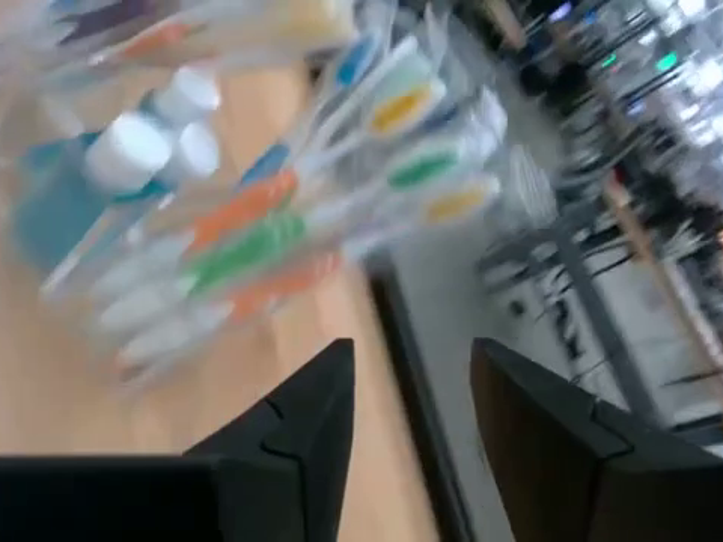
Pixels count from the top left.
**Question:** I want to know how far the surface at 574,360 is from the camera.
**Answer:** 101.7 inches

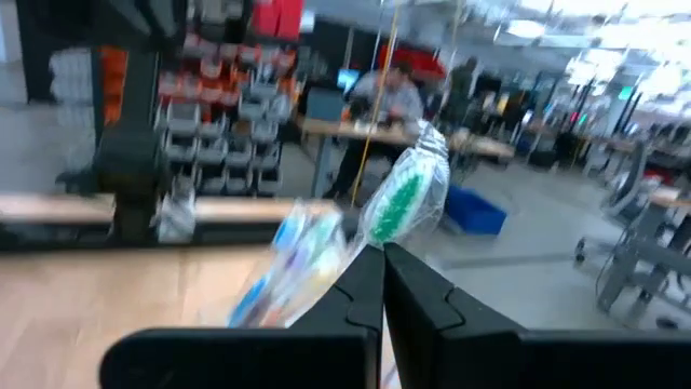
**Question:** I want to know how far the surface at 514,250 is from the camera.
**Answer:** 113.4 inches

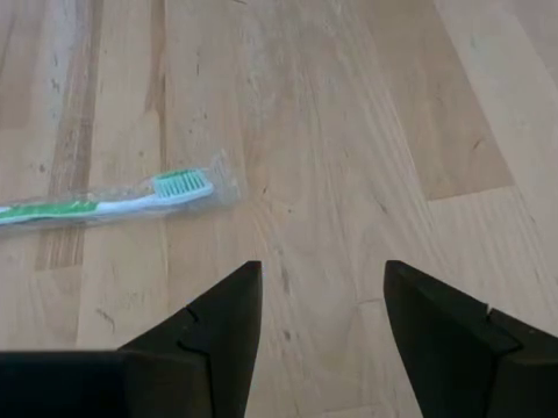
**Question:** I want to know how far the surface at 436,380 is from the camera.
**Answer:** 3.0 inches

